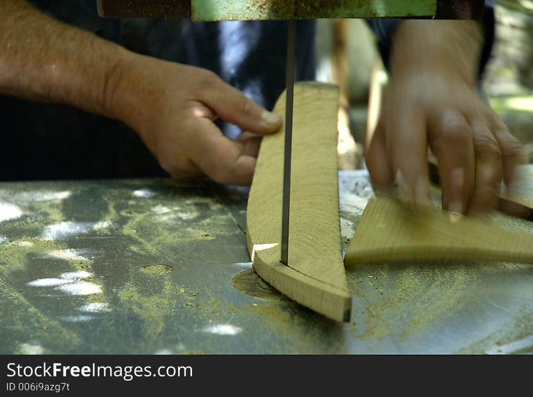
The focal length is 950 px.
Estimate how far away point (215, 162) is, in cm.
94.3
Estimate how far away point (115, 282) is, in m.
0.721
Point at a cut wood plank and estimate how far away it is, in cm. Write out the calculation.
Pixel: (306, 207)
Endpoints: (301, 83), (304, 305)
Size in pixels = √((304 − 301)² + (305 − 83)²) = 222 px
Physical size ≈ 19.0 cm
Distance from the camera = focal length × physical size ÷ size in pixels = 950 × 19.0 ÷ 222 = 81.3 cm
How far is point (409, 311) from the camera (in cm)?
68.4
